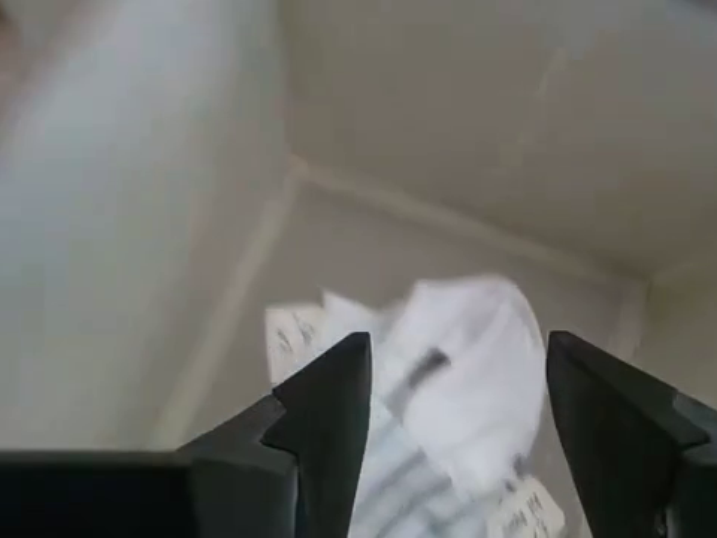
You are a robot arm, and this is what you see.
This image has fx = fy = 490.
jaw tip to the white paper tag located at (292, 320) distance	0.22 m
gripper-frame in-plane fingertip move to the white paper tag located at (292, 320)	left 0.09 m, down 0.08 m
